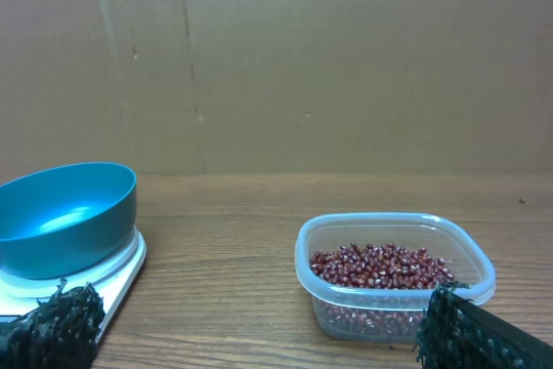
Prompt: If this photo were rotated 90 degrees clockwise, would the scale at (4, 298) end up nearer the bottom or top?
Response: top

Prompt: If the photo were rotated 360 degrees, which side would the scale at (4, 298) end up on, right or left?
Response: left

